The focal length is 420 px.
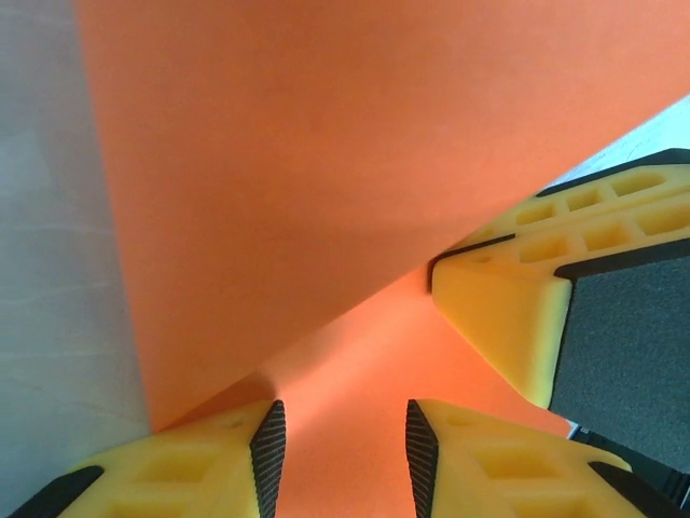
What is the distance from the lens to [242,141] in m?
0.06

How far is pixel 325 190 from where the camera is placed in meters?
0.08

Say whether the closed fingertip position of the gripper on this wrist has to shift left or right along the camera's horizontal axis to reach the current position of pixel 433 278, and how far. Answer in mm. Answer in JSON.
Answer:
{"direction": "right", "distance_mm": 25}

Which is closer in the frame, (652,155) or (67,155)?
(67,155)

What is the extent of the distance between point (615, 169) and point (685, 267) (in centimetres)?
5.1

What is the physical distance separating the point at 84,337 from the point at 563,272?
8.3 centimetres

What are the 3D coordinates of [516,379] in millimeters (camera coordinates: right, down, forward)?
(41, 27, 96)

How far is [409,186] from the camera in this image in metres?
0.09

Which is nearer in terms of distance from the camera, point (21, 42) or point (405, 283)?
point (21, 42)

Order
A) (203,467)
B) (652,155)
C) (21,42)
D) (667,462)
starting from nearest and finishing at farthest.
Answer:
(21,42), (203,467), (667,462), (652,155)

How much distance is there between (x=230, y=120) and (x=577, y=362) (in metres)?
0.08

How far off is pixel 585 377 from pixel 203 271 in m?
0.08

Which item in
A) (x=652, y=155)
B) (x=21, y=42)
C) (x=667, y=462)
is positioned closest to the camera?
(x=21, y=42)

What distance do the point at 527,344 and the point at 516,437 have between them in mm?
25

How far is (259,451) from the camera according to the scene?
72 mm

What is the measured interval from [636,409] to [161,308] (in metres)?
0.09

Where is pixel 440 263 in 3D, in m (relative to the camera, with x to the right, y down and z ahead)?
(0.026, 0.001, 0.110)

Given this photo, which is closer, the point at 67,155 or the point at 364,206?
the point at 67,155

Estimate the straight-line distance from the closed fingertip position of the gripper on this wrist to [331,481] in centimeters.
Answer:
3.8

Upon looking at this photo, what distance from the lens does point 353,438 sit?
0.12 metres

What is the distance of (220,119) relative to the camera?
61 mm

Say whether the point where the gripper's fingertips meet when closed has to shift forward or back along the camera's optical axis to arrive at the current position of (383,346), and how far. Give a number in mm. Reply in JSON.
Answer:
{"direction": "forward", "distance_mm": 20}

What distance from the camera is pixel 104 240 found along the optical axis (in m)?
0.06

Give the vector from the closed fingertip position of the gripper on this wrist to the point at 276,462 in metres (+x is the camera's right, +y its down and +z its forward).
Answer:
(-0.014, 0.007, -0.005)

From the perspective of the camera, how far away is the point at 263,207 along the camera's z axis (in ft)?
0.23

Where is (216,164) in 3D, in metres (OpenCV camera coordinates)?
(-0.018, -0.014, 0.063)

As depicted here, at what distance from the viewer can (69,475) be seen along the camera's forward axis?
0.06m
